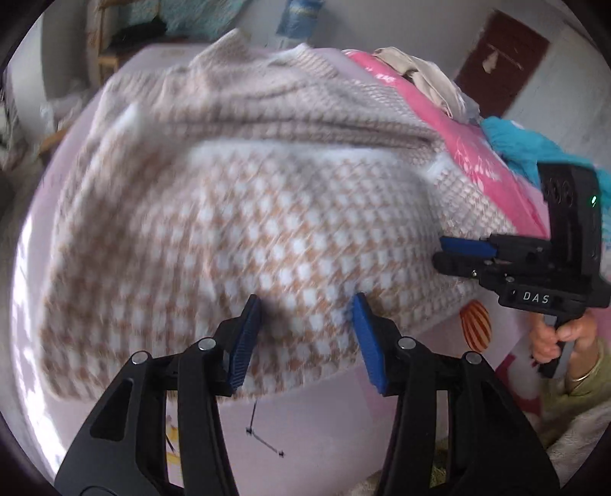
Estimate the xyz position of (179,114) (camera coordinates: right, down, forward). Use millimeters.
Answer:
(-107, -109, 153)

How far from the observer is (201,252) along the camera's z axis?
0.122 metres

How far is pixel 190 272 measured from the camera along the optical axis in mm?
116

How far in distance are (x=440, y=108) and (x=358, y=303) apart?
60.9cm

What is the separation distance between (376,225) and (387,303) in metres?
0.050

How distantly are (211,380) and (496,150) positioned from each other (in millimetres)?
987

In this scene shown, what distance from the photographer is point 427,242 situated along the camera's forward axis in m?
0.168

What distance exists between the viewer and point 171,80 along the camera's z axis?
199 millimetres

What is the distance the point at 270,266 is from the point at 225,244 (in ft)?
0.093

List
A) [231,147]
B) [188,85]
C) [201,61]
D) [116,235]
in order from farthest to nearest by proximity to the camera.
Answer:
[201,61] > [188,85] > [231,147] > [116,235]

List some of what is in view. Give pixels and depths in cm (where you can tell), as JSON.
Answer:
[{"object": "checked sweater", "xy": [244, 214], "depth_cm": 13.1}, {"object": "pink quilt", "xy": [493, 164], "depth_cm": 35.1}, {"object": "pale lilac sheet", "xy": [317, 427], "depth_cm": 10.1}, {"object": "cream garment", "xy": [424, 80], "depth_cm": 49.3}, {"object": "turquoise cloth", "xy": [515, 145]}]

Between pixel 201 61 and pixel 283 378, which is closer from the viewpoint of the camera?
pixel 283 378

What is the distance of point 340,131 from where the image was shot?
211 mm

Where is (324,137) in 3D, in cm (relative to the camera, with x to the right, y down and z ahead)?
(1.7, -9.9, 20.2)

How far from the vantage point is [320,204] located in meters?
0.140

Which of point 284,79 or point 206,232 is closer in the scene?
point 206,232

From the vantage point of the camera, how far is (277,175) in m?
0.142

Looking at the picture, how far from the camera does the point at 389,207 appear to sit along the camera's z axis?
15.8 cm
